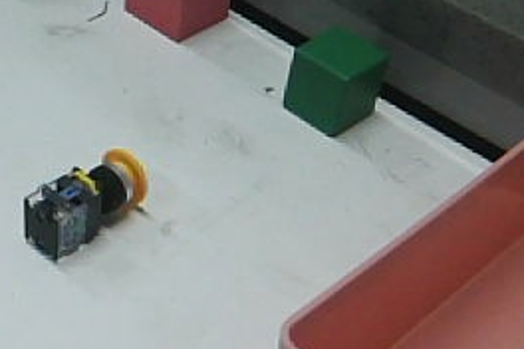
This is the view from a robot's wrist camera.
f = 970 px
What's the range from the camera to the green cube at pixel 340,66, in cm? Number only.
66.1
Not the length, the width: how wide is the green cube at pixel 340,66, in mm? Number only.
66
